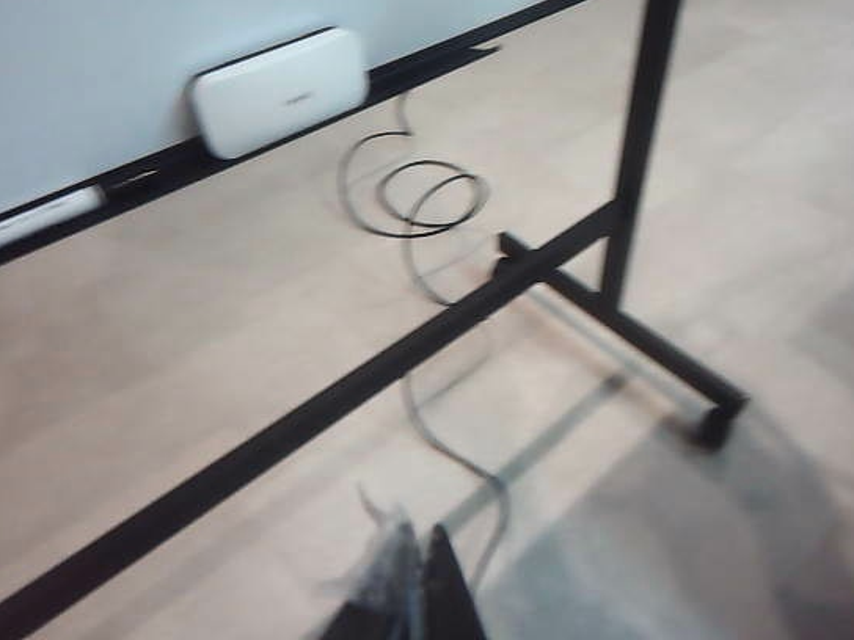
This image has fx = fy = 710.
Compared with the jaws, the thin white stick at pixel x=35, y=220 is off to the left.
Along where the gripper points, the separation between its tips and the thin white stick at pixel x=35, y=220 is 336 millimeters.
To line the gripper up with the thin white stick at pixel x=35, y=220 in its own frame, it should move 275 millimeters to the left and 112 millimeters down.
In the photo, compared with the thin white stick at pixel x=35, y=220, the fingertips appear lower.
